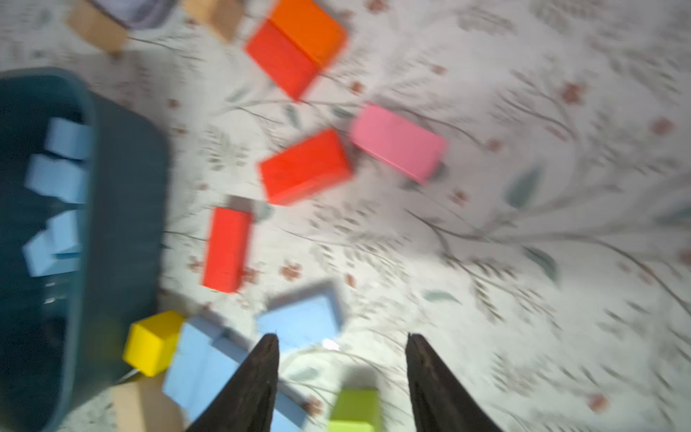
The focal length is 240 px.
**Which item is farther from the fingertips of the robot's gripper, the blue block at [68, 138] or the green block at [356, 410]?**
The blue block

**Gripper should avoid the tan cube at [90, 23]. Up or down in the image?**
Down

**In the picture, would the tan cube at [90, 23] be moved right or left to get to the green block at [356, 410]?**
Right

